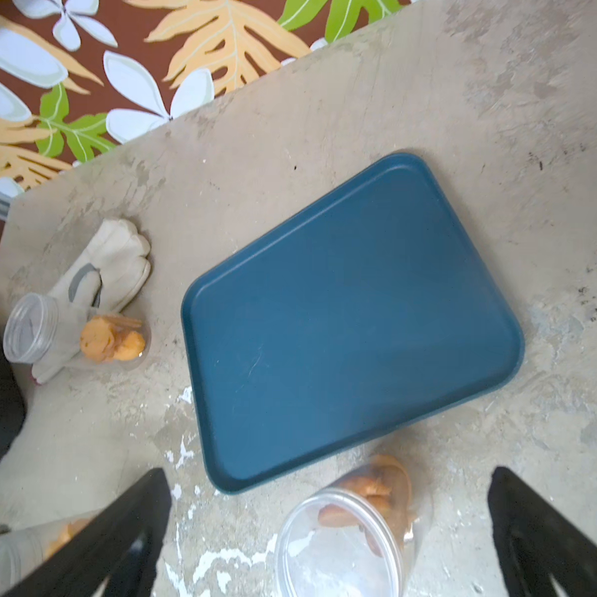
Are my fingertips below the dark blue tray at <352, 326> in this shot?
yes
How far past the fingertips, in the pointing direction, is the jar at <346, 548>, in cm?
~3.2 centimeters
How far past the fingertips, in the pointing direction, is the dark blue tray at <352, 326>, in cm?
~20.5 centimeters
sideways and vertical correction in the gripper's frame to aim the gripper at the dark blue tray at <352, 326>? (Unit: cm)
2.3 centimeters to the right; 7.4 centimeters down
